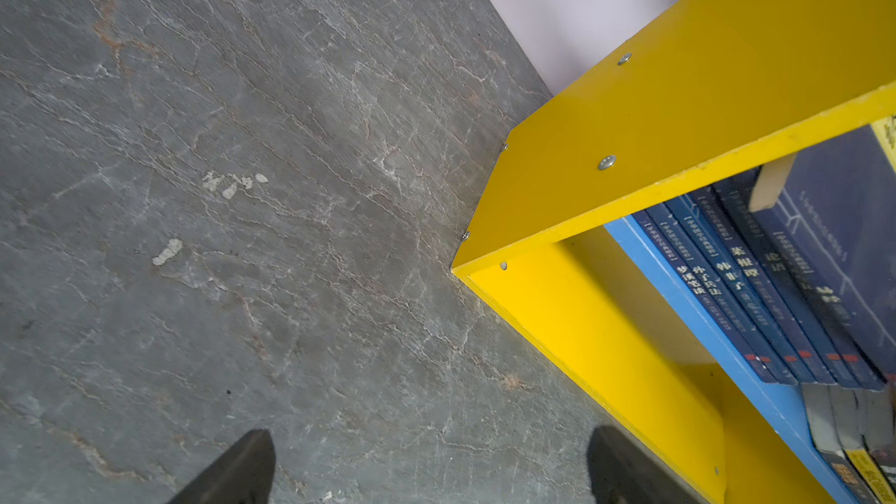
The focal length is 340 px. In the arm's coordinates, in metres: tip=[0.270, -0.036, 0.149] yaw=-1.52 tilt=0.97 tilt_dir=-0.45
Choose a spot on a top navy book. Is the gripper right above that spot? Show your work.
Top navy book: pixel (827, 195)
Where the gripper would land: (285, 418)
Offset right in the image ≈ 0.195 m
Offset up in the image ≈ 0.099 m
Image right, in the arm's axes = (cos(yaw), sin(yaw)) = (cos(-1.52), sin(-1.52)) = (0.051, -0.999)
Image up, in the arm's axes = (-sin(yaw), cos(yaw)) = (0.999, 0.051)
Move = offset right × image right + offset up × image up = 0.195 × (0.051, -0.999) + 0.099 × (0.999, 0.051) = (0.109, -0.190) m
New position = tip + move = (0.270, -0.036) + (0.109, -0.190) = (0.379, -0.226) m
Length of the move = √(0.109² + (-0.190)²) = 0.219 m
Lined up (within 0.02 m)? 0.219 ≥ 0.02, so no
